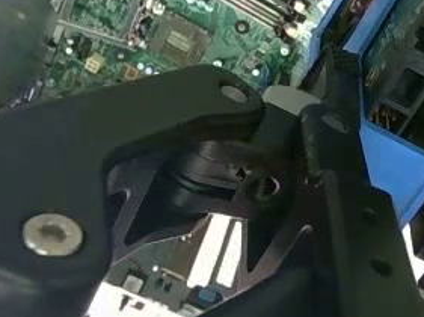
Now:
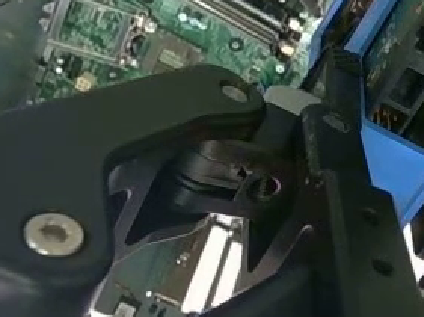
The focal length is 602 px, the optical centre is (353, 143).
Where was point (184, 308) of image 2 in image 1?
[189, 283]
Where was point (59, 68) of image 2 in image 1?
[69, 49]
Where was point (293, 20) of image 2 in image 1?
[298, 2]
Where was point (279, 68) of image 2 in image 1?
[284, 51]
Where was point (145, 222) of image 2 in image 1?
on the gripper
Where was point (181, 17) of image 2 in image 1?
out of view
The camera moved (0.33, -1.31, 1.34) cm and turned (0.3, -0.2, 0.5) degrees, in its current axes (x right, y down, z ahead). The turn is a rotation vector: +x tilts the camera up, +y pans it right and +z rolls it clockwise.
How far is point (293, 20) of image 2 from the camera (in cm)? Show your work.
Same point in image 1: (298, 2)
Lens distortion: small
With the camera's turn undone = (298, 2) rotated by (-0.3, 0.2, -0.5) degrees = (299, 6)
Disparity in y = 6 - 20 = -14 px
Pixels from centre = 6 - 143 = -137 px
Depth = (focal length * move down - pixels from centre * move ahead) / disparity = (602 * (-1.31) - (-137) * 1.34) / (-14) = (-788.62 - (-183.58)) / (-14) = -605.04 / (-14) = 43.2 cm
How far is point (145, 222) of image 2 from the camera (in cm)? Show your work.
Same point in image 1: it moves with the camera, so can't triangulate
Depth ~ 10.1 cm
